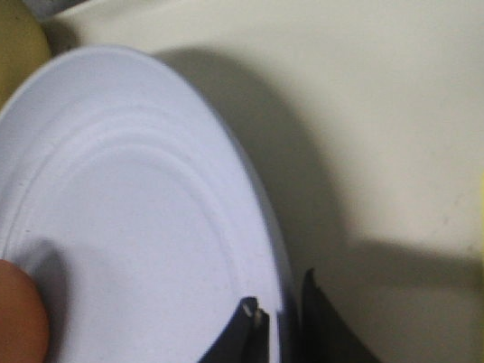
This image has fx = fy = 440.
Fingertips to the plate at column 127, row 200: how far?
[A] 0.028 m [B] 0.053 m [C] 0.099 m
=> C
